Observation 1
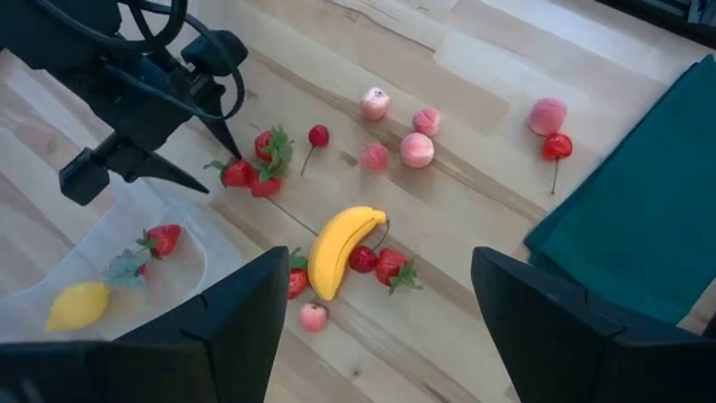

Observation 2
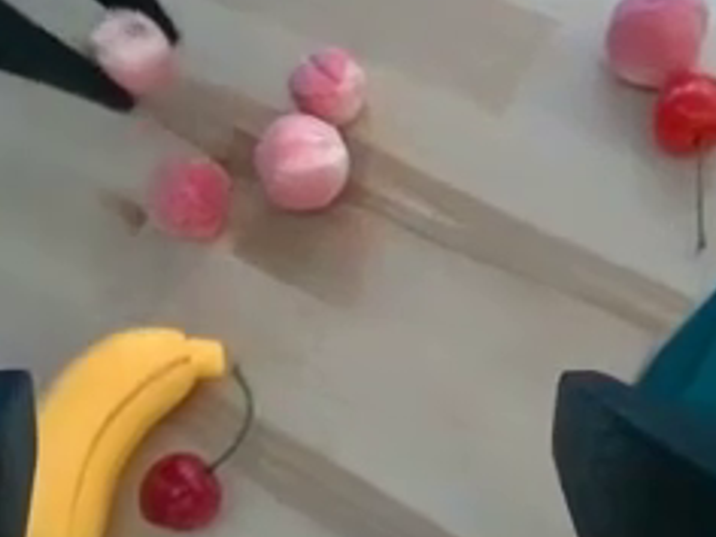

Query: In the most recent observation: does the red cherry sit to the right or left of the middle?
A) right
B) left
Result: B
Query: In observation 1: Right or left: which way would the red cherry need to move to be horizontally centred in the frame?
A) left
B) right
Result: A
